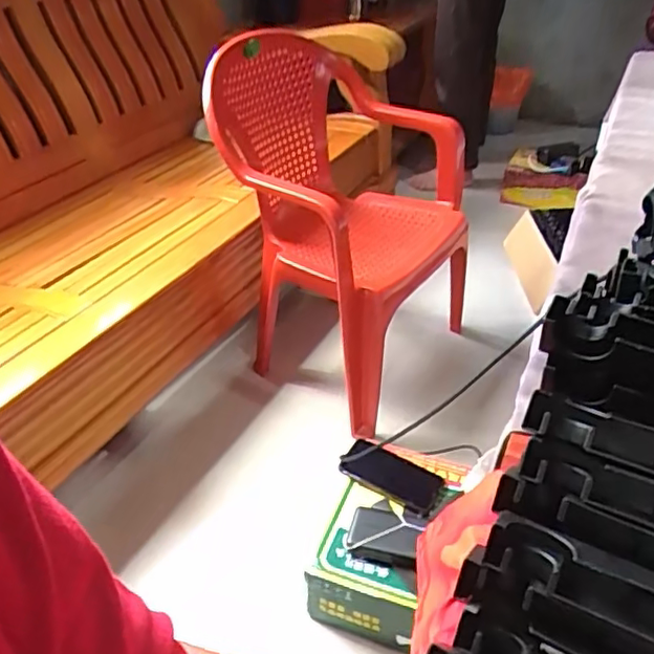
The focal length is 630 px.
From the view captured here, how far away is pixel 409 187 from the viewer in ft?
8.734

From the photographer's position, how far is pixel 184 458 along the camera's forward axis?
140.5 cm

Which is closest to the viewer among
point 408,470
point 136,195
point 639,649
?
point 639,649

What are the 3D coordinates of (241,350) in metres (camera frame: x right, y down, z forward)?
(-0.219, 0.060, 1.607)

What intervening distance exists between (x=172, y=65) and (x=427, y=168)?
3.348ft

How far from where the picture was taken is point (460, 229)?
135.9 cm

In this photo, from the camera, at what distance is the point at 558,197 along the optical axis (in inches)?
83.98

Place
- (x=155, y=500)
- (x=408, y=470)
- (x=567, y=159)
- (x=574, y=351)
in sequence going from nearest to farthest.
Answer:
(x=574, y=351), (x=408, y=470), (x=155, y=500), (x=567, y=159)

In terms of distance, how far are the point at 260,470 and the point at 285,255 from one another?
0.486 meters

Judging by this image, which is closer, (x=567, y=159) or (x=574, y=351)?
(x=574, y=351)

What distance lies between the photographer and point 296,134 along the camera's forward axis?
142.2 cm

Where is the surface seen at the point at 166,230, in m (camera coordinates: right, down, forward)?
(-0.393, -0.237, 1.531)

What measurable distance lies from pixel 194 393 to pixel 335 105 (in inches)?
45.12

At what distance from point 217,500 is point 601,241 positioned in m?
0.957

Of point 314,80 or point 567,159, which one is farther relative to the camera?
point 567,159

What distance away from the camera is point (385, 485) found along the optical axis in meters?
1.062

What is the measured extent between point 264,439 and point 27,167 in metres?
0.881

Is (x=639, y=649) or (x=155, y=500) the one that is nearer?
(x=639, y=649)

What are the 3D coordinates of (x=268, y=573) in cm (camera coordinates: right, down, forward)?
(-12.4, 52.5, 133.4)

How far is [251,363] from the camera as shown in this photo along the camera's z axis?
159.4 centimetres

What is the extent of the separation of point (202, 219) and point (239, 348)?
336mm

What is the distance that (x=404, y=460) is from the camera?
108.9 centimetres

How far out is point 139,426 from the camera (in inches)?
55.24
